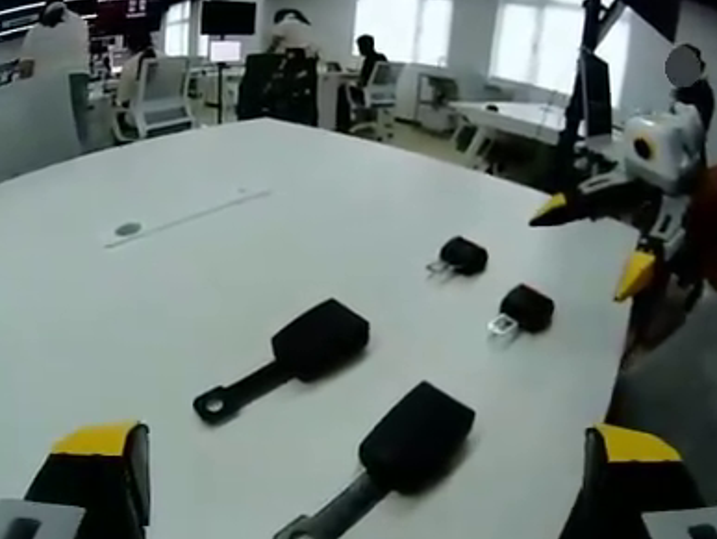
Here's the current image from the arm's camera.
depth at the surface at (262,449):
0.24 m
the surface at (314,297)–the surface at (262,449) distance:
0.18 m
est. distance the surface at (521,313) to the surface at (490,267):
0.11 m
